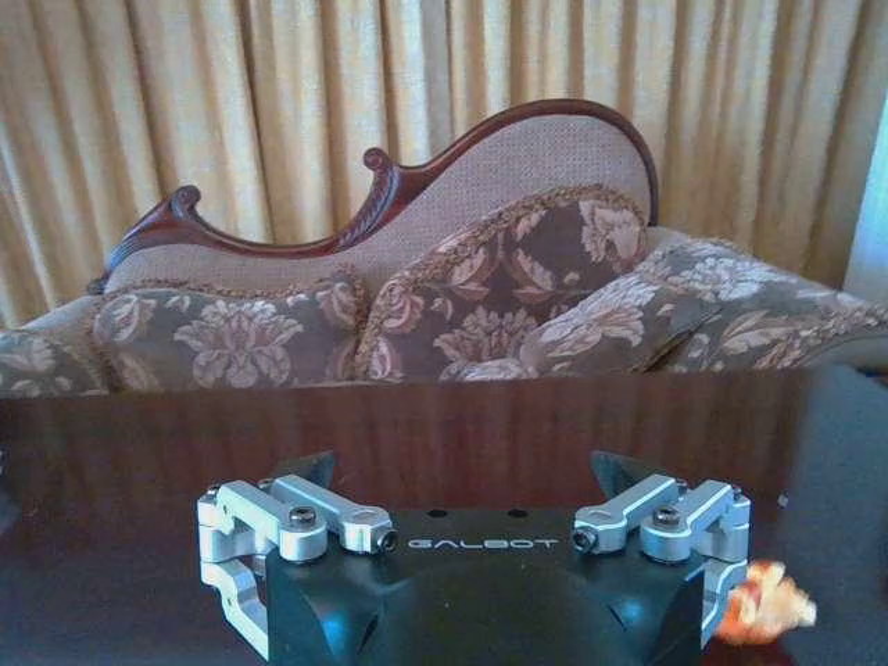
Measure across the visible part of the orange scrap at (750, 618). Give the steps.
Real span ≈ 4.1 cm
Endpoints: (723, 641), (795, 583)
Span in pixels = √((795 - 723)² + (641 - 583)²) = 92 px
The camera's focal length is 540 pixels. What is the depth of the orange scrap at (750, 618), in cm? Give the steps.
Depth = focal length × real span / span in pixels = 540 × 4.1 / 92 = 24.1 cm
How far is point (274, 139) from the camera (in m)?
2.03
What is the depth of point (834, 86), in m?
1.99
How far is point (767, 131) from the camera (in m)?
2.01
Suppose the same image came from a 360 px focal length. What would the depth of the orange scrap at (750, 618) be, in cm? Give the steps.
Depth = focal length × real span / span in pixels = 360 × 4.1 / 92 = 16.0 cm
